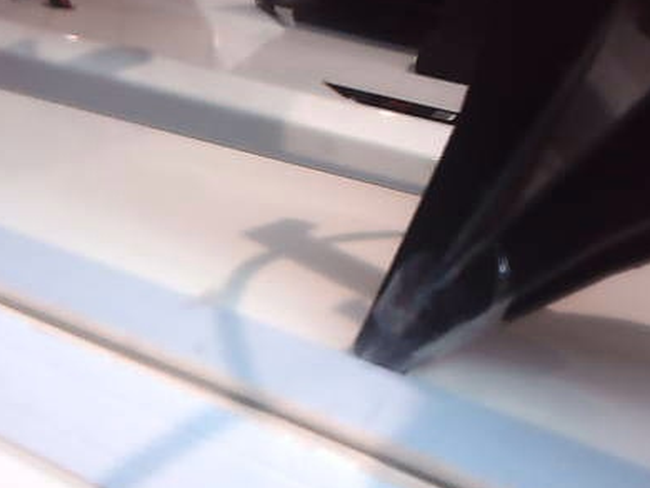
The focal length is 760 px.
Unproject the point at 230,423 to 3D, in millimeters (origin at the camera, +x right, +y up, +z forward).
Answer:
(-13, -25, 102)

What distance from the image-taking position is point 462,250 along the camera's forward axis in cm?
9.8

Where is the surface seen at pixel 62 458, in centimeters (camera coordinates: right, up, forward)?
(-3.6, -3.0, 10.4)

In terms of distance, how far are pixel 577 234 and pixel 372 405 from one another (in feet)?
0.116

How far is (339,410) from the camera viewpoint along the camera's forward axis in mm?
101

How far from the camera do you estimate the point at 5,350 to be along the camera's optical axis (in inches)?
4.39

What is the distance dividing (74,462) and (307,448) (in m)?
0.033

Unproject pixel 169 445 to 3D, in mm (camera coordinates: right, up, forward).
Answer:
(-21, -27, 101)

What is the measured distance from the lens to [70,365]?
10.9 cm

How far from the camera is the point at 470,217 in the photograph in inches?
3.78

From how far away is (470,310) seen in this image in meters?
0.100

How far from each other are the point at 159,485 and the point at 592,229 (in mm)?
64

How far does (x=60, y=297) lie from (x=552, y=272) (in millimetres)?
71

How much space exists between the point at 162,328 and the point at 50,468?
25 mm

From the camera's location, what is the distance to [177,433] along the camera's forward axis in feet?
0.334

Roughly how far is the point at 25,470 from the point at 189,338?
1.15 inches

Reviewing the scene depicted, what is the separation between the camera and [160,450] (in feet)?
0.332

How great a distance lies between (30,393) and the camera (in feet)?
0.354
